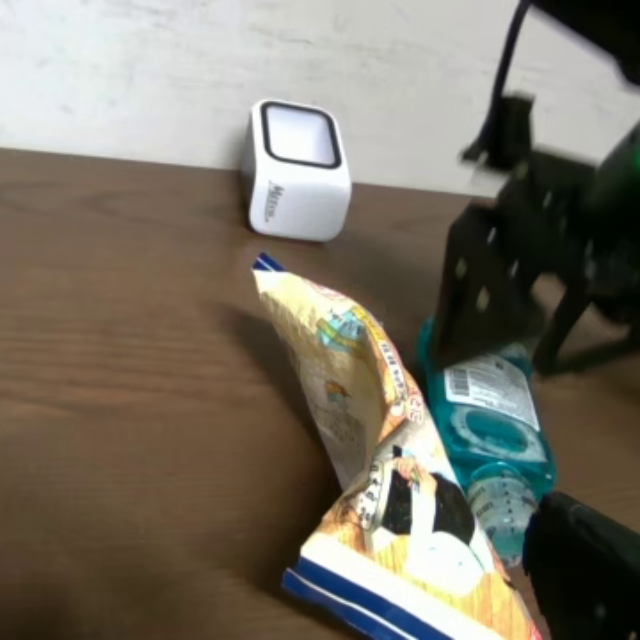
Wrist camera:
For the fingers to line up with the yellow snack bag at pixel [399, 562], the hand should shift 6 centimeters to the right.
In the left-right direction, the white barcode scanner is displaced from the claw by 4 centimeters to the right.
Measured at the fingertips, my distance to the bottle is 29 centimeters.
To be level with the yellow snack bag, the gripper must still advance 8 centimeters.
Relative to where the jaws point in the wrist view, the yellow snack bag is 10 centimeters down.
